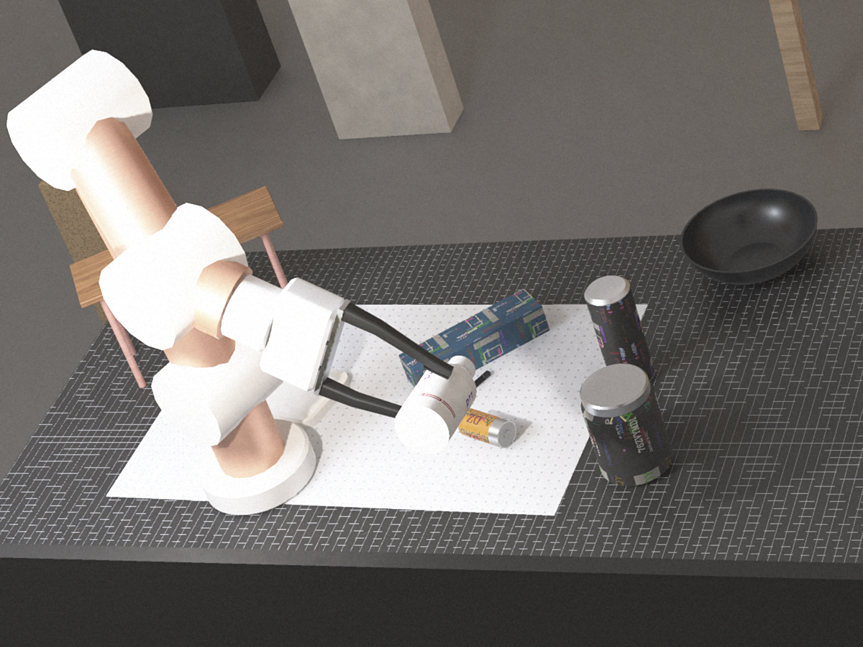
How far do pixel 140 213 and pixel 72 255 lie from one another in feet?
6.53

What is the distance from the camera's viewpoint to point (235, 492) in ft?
8.58

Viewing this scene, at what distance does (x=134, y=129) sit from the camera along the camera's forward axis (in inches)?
95.41

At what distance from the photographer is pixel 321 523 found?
8.478 feet

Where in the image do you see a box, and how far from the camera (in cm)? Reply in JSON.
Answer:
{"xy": [485, 334], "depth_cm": 271.3}

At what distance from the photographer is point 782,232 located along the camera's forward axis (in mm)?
2759

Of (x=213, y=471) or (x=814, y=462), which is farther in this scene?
(x=213, y=471)

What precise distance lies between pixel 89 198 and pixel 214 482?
434mm

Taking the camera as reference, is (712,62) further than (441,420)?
Yes

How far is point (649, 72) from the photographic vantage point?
471.4 cm

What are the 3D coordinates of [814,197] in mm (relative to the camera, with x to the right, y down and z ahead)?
(711, -234, 4192)

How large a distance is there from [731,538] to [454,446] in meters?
0.39

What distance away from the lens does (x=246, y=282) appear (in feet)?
7.58

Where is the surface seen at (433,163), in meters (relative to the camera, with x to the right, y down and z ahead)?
(0.004, -0.331, 4.672)

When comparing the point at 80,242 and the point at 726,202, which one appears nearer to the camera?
the point at 726,202

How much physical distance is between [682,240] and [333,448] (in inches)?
19.35

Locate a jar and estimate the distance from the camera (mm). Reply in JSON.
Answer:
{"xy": [626, 425], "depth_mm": 2423}

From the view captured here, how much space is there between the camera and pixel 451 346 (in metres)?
2.71

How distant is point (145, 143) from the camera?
16.709 ft
